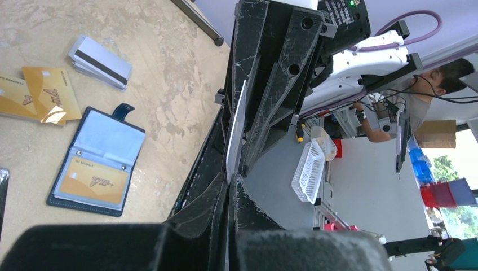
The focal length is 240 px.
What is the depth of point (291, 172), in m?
0.841
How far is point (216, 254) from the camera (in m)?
0.062
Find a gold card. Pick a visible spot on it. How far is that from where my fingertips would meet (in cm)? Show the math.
Where the fingertips would meet: at (229, 177), depth ≈ 14.8 cm
Gold card: at (93, 180), depth ≈ 36.5 cm
Forward = object depth - fingertip depth = 36.5 - 14.8 = 21.7 cm
Right of the fingertips ≈ -21.9 cm
Down from the fingertips ≈ 4.1 cm
Total distance = sqrt(forward^2 + right^2 + down^2) = sqrt(21.7^2 + (-21.9)^2 + 4.1^2) = 31.1 cm
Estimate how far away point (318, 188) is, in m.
0.863
